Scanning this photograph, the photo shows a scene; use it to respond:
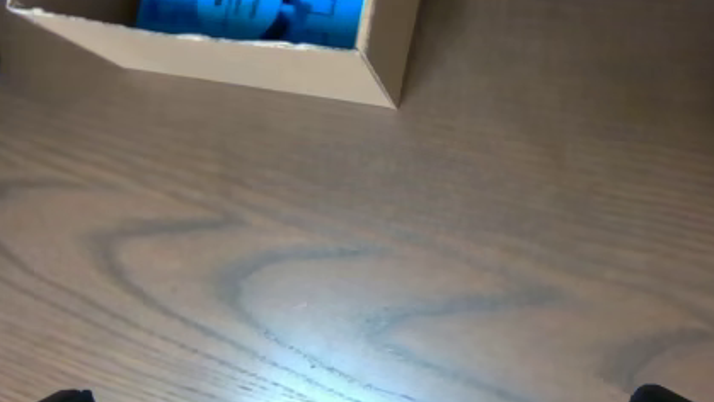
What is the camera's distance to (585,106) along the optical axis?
31.3cm

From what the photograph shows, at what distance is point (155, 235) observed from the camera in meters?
0.363

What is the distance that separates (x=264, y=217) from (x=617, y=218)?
0.677 feet

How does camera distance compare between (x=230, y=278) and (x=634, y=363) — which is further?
(x=230, y=278)

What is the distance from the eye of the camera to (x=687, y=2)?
1.006 feet

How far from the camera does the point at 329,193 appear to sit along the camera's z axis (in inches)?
13.41

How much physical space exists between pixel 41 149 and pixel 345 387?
0.267 meters

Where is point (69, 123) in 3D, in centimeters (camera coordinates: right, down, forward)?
(-20.0, -5.3, 38.4)

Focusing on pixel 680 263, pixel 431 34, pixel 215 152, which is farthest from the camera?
pixel 215 152

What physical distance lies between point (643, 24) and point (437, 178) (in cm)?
14.1

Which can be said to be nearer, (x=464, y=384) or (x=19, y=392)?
(x=464, y=384)

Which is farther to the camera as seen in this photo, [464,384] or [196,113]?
[196,113]

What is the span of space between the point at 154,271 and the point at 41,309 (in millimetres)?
91

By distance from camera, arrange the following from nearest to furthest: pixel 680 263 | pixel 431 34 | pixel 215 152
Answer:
pixel 680 263 < pixel 431 34 < pixel 215 152

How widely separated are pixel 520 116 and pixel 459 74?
4.4cm

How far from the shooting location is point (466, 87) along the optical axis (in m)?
0.328

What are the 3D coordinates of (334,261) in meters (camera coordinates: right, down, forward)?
(-0.013, 0.037, 0.336)

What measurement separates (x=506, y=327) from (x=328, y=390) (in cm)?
11.3

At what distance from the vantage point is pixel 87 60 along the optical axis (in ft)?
1.264

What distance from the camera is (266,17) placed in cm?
32.8

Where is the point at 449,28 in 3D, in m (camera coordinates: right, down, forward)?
(0.055, -0.102, 0.334)

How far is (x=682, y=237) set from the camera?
0.973 ft

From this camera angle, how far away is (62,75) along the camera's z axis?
0.389 metres
